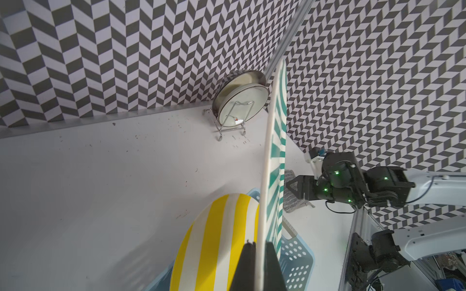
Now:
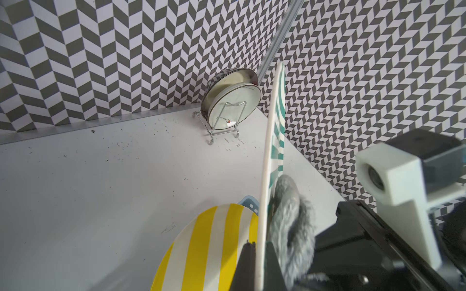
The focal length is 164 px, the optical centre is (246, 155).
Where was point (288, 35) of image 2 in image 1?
[295, 39]
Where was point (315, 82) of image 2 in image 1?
[319, 85]
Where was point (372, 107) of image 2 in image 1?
[373, 110]
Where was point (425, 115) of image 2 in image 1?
[422, 119]
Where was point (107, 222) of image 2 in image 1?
[128, 206]
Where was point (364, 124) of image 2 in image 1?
[365, 126]
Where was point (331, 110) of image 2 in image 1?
[334, 112]
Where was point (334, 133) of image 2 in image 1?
[336, 134]
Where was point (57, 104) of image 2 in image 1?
[85, 98]
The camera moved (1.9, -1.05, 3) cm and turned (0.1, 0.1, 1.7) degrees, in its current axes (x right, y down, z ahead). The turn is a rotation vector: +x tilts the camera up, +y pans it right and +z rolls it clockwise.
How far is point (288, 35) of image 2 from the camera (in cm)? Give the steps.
In image 1: (295, 39)
Lens distortion: small, but non-square pixels can throw off triangulation
Depth ≈ 62.9 cm
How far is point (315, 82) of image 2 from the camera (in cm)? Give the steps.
In image 1: (319, 85)
Lens distortion: small
Without the rotation = (319, 85) rotated by (-0.1, -0.1, -1.7) degrees = (317, 83)
Shift in x = 317 - 315 = 2 px, too small to triangulate
Depth ≈ 63.8 cm
